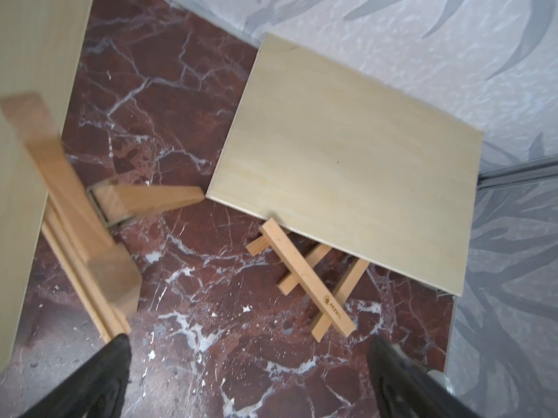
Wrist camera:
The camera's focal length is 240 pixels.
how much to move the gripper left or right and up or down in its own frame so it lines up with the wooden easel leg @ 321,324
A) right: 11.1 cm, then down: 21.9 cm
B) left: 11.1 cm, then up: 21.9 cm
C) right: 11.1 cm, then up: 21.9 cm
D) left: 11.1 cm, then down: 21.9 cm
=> A) right: 11.1 cm, then down: 21.9 cm
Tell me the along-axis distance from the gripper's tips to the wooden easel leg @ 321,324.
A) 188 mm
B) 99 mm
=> A) 188 mm
